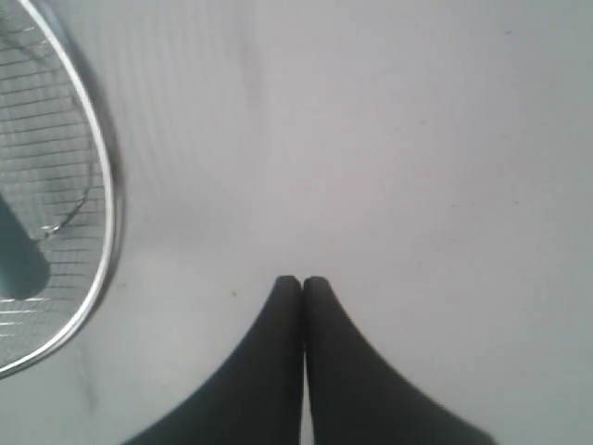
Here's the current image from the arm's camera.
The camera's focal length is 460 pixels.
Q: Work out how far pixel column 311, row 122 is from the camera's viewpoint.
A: That's 20.8 centimetres.
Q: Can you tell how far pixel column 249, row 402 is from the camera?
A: Somewhere near 6.7 centimetres.
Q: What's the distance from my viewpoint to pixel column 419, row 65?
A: 19.4 centimetres from the camera.
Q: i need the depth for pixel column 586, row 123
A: Roughly 19.1 centimetres.
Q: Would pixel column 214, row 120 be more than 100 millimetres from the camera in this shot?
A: yes
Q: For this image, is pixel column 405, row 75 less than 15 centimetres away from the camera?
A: no
